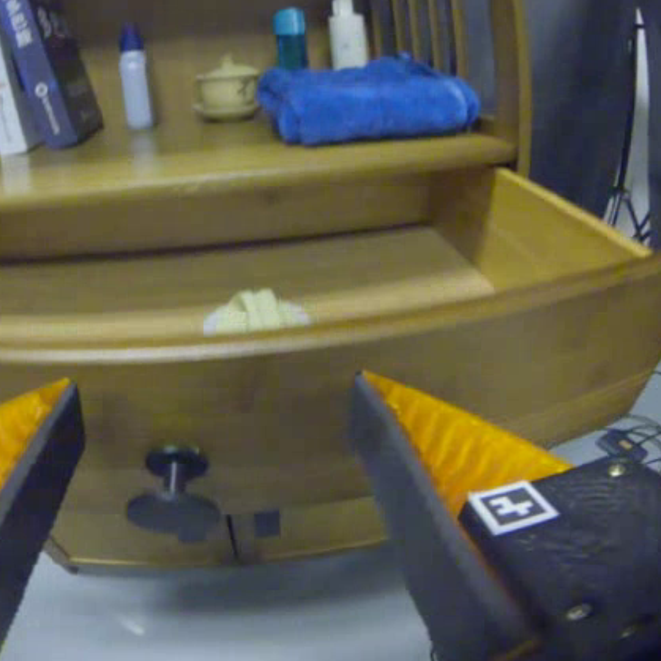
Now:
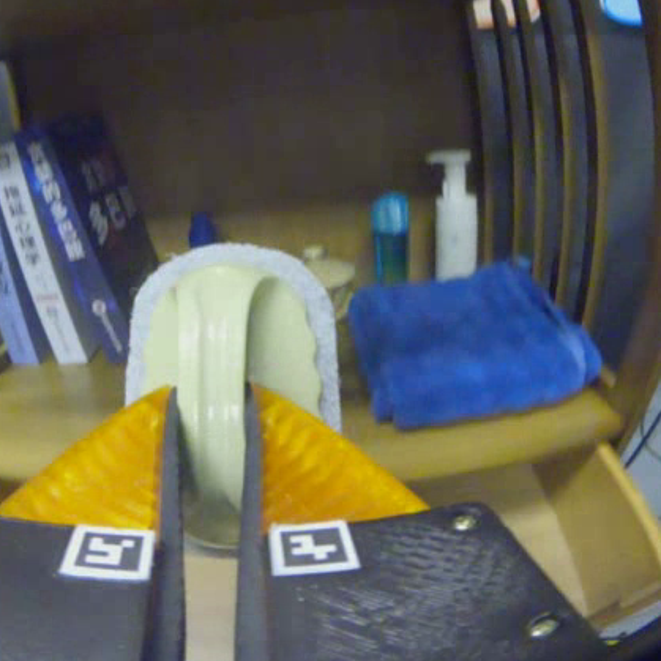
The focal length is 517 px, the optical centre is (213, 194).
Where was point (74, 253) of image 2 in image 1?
[24, 40]
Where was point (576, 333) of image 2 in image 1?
[455, 80]
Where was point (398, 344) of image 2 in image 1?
[295, 86]
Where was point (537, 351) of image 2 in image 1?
[415, 85]
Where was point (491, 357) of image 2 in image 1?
[375, 86]
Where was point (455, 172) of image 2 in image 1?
out of view
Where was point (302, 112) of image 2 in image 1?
out of view
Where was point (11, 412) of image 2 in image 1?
out of view
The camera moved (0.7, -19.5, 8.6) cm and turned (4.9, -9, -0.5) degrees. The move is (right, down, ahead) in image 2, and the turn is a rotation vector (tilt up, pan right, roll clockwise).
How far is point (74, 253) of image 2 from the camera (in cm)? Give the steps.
In image 1: (24, 40)
Lens distortion: too large to triangulate
Depth: about 44.3 cm
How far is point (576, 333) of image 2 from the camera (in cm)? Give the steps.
In image 1: (455, 80)
Lens distortion: too large to triangulate
Depth: about 29.1 cm
